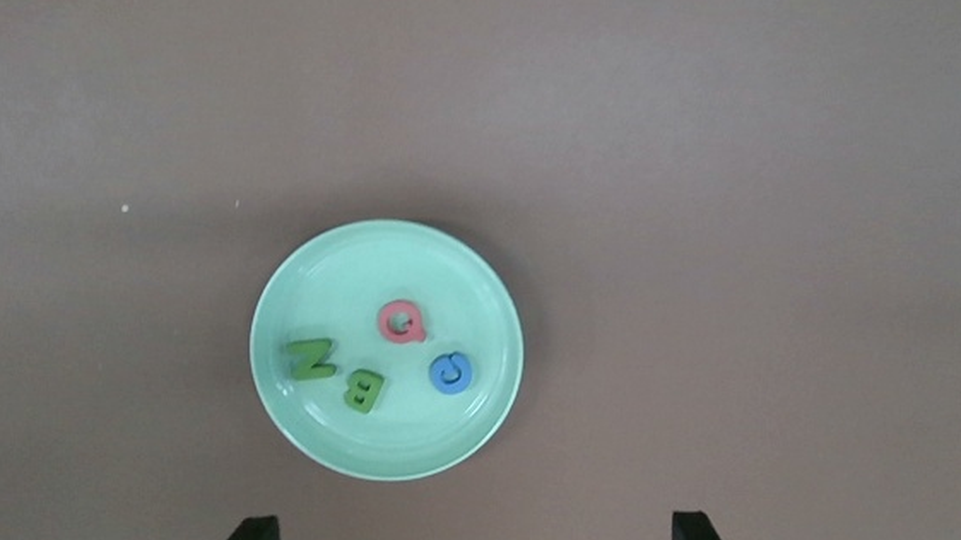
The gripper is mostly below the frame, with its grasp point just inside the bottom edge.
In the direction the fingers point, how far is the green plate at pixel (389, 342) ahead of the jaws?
34.0 cm
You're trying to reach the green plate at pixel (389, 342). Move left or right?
Left
